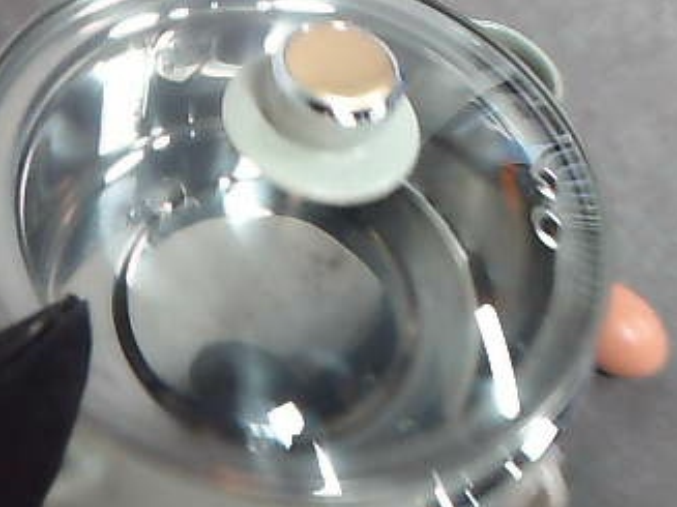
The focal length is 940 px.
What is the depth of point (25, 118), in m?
0.34
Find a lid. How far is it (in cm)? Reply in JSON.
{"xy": [288, 305], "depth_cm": 46.3}
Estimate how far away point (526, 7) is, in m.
0.69
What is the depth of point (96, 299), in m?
0.42
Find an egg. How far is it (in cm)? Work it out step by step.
Location: (632, 338)
Endpoints: (626, 375), (644, 301)
Apparent size = √((644 - 626)² + (375 - 301)²) = 76 px
Real size ≈ 3.9 cm
Depth = focal length · real size / apparent size = 940 · 3.9 / 76 = 48.2 cm
